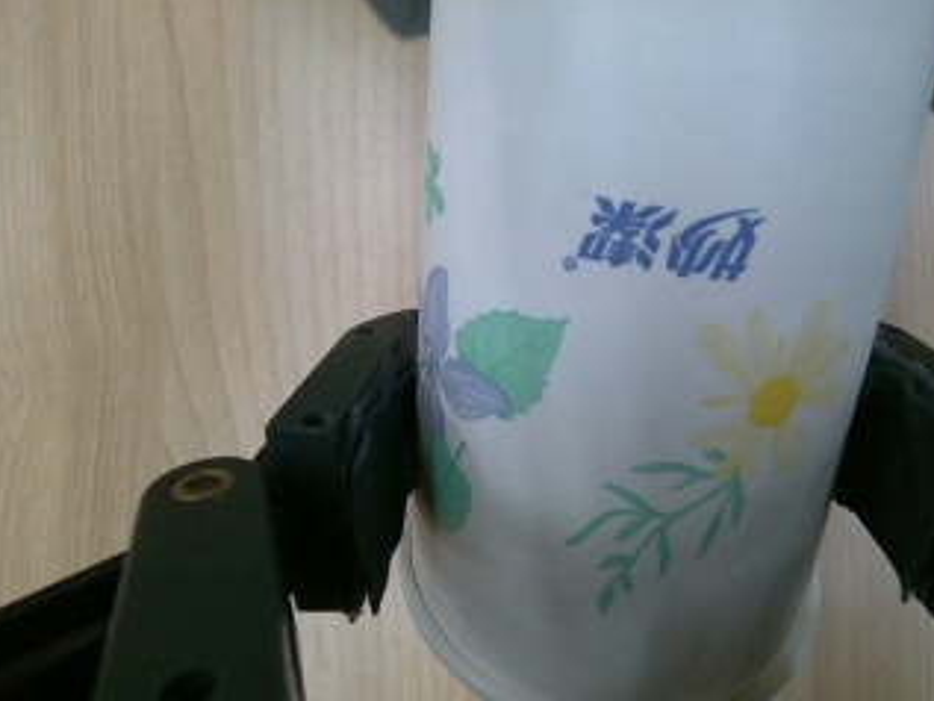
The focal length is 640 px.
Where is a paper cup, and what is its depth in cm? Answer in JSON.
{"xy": [652, 322], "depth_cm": 6.5}
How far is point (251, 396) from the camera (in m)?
0.17
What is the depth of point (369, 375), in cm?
8.2
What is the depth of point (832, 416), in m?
0.08
